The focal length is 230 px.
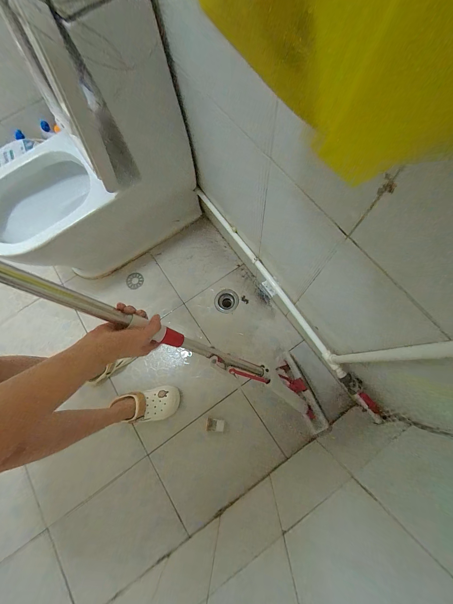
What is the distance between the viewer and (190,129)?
67.5 cm

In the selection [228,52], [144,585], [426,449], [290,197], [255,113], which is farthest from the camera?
[144,585]

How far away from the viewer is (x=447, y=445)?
61.9cm

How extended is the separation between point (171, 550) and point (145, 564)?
0.304ft

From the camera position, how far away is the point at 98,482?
847 mm

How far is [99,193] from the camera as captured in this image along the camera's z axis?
0.843 m

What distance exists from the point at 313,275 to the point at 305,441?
60.1 centimetres

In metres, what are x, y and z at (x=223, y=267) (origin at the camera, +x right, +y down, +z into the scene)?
(-0.014, -0.151, 1.027)

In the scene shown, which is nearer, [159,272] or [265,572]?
[265,572]

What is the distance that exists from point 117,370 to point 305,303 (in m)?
0.769

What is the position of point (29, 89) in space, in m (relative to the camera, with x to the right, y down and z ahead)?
(-0.775, -0.838, 0.920)

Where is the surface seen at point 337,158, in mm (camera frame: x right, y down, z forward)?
(150, -194, 315)

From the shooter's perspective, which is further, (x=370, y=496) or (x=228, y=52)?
(x=370, y=496)

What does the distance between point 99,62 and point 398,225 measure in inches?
32.89

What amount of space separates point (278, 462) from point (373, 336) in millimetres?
559

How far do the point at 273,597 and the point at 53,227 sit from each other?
3.395 ft

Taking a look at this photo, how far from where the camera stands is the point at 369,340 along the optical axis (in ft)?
1.884

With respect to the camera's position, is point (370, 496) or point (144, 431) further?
point (144, 431)

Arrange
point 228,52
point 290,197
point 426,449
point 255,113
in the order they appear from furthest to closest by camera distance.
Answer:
point 426,449
point 290,197
point 255,113
point 228,52

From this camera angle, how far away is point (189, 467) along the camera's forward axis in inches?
32.29

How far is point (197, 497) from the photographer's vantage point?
79.0 cm

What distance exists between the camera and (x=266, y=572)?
464 millimetres

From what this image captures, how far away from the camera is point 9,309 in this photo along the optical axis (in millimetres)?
1309
